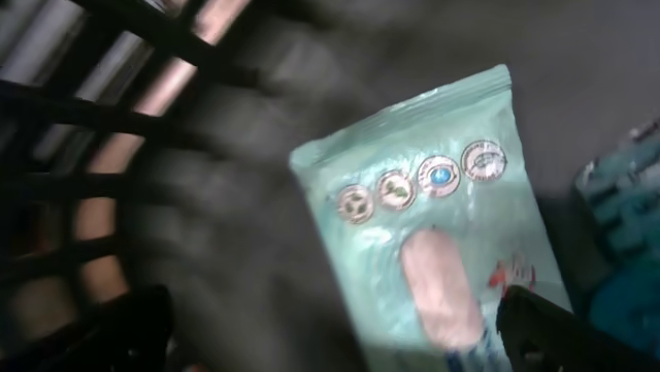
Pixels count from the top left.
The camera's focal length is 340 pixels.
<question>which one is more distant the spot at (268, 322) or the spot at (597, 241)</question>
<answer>the spot at (268, 322)</answer>
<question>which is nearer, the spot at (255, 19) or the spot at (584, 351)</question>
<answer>the spot at (584, 351)</answer>
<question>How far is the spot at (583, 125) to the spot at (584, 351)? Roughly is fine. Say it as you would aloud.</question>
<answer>nine centimetres</answer>
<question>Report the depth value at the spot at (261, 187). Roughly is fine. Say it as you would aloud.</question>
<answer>fourteen centimetres</answer>
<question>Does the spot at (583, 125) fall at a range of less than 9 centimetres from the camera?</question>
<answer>no</answer>
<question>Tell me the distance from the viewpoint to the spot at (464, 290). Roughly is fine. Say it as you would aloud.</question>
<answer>thirteen centimetres</answer>
